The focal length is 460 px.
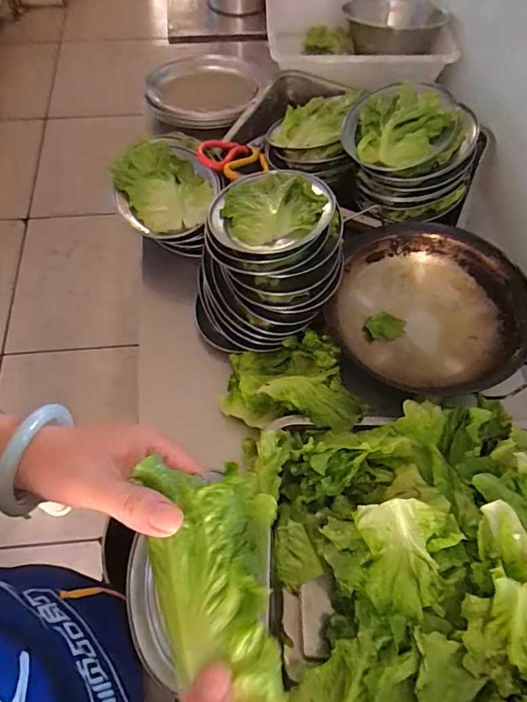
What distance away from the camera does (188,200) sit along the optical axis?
0.671m

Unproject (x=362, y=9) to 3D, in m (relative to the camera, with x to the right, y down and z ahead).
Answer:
(0.194, -0.669, 0.934)

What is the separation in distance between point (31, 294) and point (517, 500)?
1.711m

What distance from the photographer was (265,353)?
23.07 inches

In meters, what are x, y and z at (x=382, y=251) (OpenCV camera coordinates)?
(0.166, -0.138, 0.654)

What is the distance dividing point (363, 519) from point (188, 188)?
50.9cm

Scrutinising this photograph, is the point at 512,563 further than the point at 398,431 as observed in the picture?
No

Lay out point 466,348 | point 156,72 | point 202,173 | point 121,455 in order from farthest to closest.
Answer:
point 156,72 > point 202,173 > point 466,348 > point 121,455

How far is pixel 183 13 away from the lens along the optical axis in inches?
44.34

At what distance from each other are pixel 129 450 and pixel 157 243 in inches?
17.47

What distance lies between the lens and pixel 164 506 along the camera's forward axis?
0.255m

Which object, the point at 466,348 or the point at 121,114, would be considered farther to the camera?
the point at 121,114

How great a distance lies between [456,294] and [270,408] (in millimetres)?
314

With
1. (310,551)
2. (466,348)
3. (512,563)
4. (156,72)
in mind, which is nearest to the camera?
(512,563)

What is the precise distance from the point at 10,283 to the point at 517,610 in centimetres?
191.6

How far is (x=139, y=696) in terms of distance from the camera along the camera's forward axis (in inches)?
15.53

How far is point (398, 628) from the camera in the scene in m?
0.405

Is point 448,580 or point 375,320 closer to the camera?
point 448,580

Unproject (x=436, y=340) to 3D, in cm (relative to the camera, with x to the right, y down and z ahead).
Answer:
(23.1, -1.3, 62.1)

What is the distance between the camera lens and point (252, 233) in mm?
544

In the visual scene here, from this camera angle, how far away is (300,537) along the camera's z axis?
493mm

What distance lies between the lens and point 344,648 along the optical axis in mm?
408

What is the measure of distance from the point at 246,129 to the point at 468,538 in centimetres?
69.1
